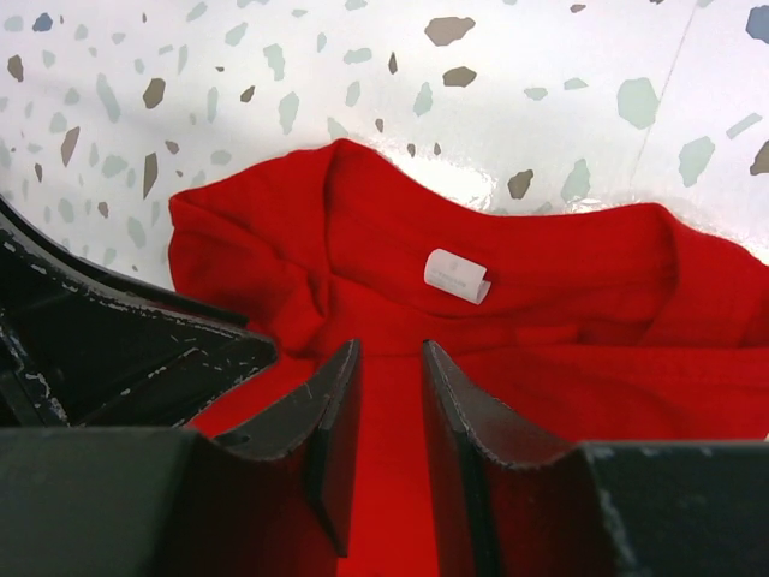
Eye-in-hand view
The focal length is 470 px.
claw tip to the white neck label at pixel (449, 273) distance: 5.2 cm
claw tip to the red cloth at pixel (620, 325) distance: 8.9 cm
